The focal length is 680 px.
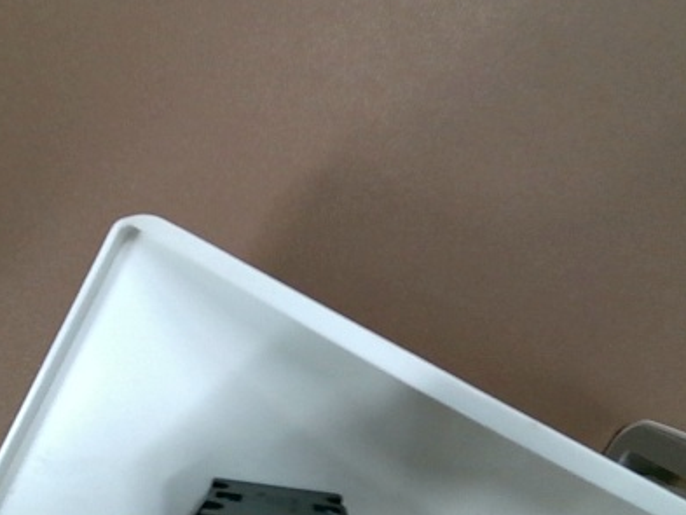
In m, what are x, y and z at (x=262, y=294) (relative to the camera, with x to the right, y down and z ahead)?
(-0.015, 0.007, 0.121)

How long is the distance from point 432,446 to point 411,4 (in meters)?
0.160

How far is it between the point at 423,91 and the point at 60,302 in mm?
149

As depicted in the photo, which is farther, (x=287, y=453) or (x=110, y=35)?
(x=110, y=35)

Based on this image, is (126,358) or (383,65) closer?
(126,358)

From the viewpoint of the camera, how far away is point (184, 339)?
0.504ft

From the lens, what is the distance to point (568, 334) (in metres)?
0.251

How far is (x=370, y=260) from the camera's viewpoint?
0.801ft

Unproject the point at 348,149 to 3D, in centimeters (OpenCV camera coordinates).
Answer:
(0.1, -3.8, 24.3)

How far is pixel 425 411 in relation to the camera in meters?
0.153

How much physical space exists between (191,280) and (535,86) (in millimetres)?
155

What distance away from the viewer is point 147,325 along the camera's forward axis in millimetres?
153

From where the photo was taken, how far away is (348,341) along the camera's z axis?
0.114 meters

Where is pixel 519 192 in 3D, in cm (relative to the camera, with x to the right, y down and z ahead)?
(6.2, -2.3, 24.9)

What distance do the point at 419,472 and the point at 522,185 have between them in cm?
12.7

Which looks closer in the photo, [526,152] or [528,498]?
[528,498]

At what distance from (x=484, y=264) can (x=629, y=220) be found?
5.5 cm

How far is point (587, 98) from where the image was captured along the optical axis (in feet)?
0.823

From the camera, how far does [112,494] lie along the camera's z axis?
152 millimetres

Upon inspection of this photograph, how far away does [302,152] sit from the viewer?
242mm

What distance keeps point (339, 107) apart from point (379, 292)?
0.067 metres
